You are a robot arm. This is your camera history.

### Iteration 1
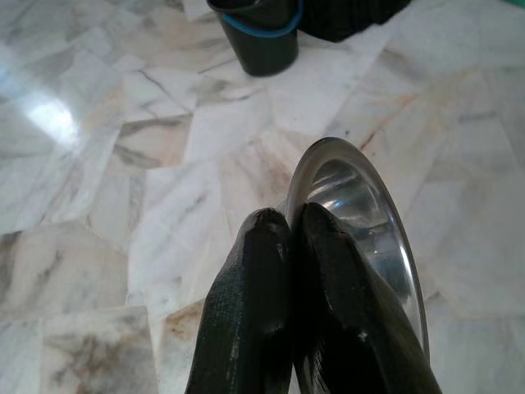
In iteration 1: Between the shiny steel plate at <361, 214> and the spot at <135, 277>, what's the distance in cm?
88.0 cm
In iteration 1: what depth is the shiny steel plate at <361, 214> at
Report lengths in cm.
18.0 cm

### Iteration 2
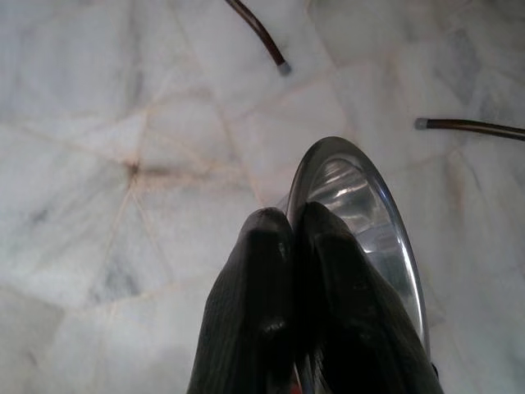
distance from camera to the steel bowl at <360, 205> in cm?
17.6 cm

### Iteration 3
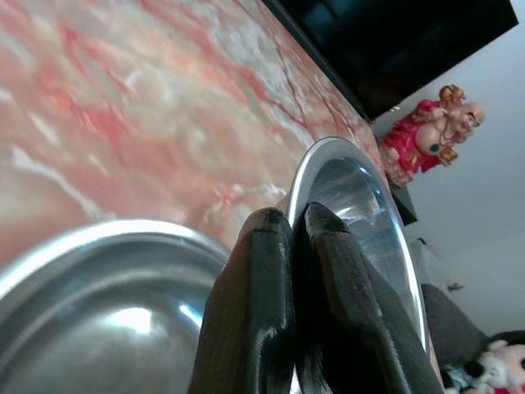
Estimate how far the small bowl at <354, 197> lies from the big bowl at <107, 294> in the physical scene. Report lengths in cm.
13.2 cm
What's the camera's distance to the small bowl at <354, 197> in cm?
17.5 cm
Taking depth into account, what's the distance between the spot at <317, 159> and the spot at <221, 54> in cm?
36.9 cm

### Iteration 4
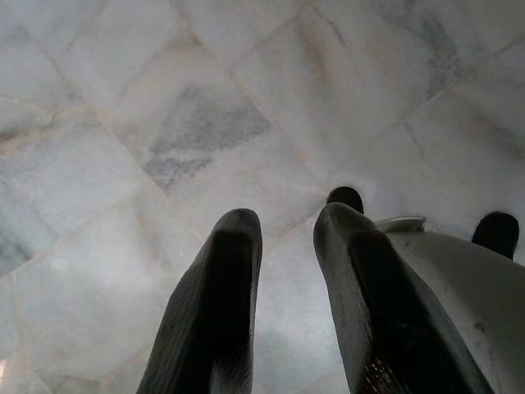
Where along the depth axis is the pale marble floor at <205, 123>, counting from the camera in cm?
66.9 cm
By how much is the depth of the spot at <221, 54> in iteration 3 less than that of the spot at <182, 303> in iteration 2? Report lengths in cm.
24.8 cm
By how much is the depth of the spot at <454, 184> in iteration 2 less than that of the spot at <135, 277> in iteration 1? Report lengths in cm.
13.8 cm
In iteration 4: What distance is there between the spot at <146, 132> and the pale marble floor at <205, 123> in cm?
12.5 cm
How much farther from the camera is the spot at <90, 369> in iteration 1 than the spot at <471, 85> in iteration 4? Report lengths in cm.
21.1 cm
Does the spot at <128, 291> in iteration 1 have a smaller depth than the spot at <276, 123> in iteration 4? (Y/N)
N
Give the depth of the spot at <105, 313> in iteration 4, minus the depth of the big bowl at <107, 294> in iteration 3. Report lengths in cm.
54.2 cm
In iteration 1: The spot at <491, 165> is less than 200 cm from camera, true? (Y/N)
Y
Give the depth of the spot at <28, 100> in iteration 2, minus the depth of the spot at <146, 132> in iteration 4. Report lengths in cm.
12.1 cm
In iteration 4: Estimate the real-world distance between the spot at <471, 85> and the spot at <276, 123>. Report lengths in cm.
37.4 cm
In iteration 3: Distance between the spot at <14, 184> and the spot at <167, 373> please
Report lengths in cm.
12.9 cm
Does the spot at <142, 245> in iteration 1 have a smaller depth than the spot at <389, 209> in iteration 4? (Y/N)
N
